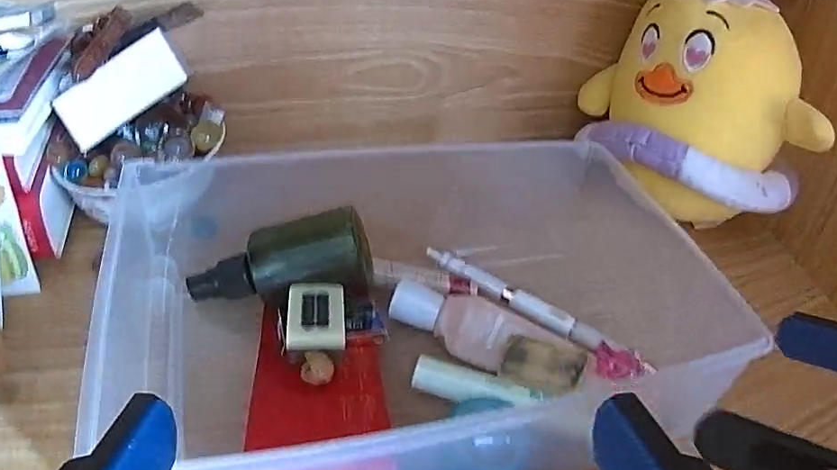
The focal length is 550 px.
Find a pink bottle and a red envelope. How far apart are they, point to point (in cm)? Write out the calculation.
Pink bottle: pixel (468, 319), depth ~ 26.4 cm
Red envelope: pixel (319, 394), depth ~ 21.8 cm
Difference in the image plane ~ 7.1 cm
Depth difference = 26.4 - 21.8 = 4.6 cm
Distance = sqrt(difference in the image plane**2 + depth difference**2) = sqrt(7.1**2 + 4.6**2) = 8.5 cm
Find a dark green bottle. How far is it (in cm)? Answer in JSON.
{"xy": [310, 255], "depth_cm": 25.0}
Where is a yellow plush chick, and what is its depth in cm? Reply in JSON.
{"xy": [700, 98], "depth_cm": 30.5}
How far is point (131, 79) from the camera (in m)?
0.27
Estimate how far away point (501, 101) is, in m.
0.42
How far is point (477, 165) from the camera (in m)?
0.29
